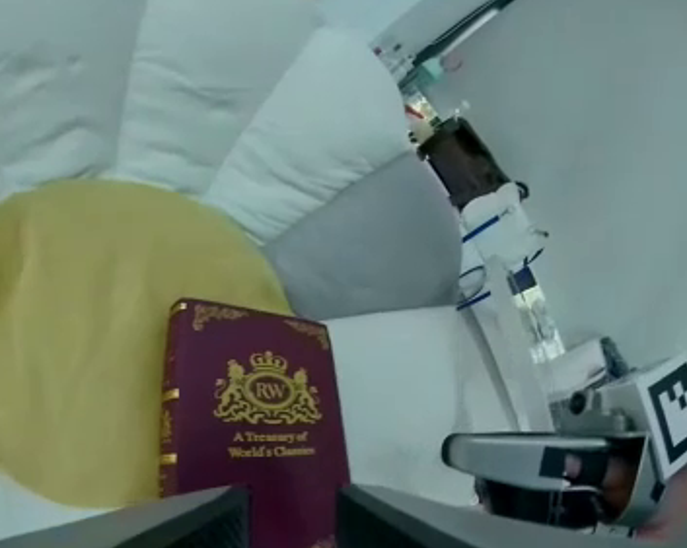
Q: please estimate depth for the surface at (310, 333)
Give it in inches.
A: 11.3 inches.
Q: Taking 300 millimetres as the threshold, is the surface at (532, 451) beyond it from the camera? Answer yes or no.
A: no
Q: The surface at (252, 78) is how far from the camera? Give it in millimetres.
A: 374 millimetres.
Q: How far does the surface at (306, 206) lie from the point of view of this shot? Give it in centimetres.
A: Roughly 45.7 centimetres from the viewpoint.
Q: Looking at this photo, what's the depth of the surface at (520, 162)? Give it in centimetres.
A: Roughly 100.8 centimetres from the viewpoint.
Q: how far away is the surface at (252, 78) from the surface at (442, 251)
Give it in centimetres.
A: I'd say 38.2 centimetres.
